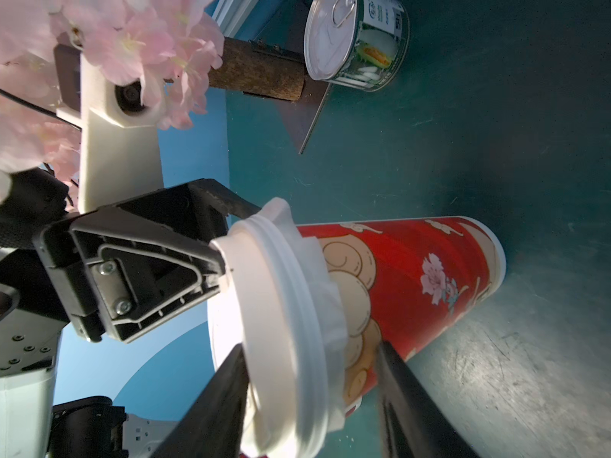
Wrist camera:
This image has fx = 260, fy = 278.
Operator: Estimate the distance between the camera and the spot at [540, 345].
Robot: 16.7 cm
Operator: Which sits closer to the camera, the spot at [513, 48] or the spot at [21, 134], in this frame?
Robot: The spot at [21, 134]
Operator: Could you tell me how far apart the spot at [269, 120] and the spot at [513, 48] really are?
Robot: 38.2 cm
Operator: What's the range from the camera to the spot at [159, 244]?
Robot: 12.3 cm
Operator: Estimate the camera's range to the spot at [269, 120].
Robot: 47.5 cm
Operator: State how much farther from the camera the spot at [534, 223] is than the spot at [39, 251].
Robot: 3.1 cm
